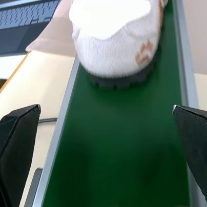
What distance is the spot at pixel [121, 78] from the camera at?
153 mm from the camera.

What distance is the spot at pixel [2, 204] from the camera at?
64 mm from the camera.

What distance is the spot at pixel [32, 94] from the camera at?
268 mm from the camera.

What distance is the spot at pixel [67, 130] from the camera at?
146 mm from the camera.

What distance is the spot at pixel [88, 67] from the camera at?
153 mm from the camera.

What distance is the spot at pixel [113, 155] from the camera at?
125 mm from the camera.

I want to know how far the spot at pixel [200, 124] is from the camera.
Around 82 mm.

Distance from the spot at pixel [121, 78] to the spot at pixel [200, 124]?
Looks like 80 mm.

